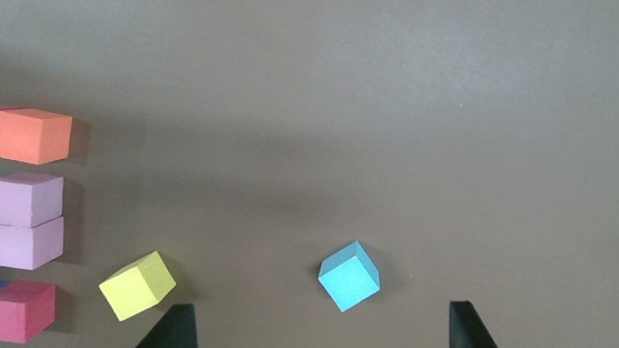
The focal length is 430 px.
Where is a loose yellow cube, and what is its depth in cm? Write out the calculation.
Location: (136, 285)
Endpoints: (127, 267), (151, 307)
Size in the image = √((151 − 127)² + (307 − 267)²) = 47 px
Real size ≈ 6.4 cm
Distance = focal length × real size ÷ size in the image = 430 × 6.4 ÷ 47 = 58.6 cm
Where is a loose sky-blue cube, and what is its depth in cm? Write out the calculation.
Location: (350, 275)
Endpoints: (335, 253), (363, 300)
Size in the image = √((363 − 335)² + (300 − 253)²) = 55 px
Real size ≈ 7.4 cm
Distance = focal length × real size ÷ size in the image = 430 × 7.4 ÷ 55 = 57.9 cm
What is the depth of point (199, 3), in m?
0.586
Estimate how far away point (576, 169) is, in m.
0.602
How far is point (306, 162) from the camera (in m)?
0.613
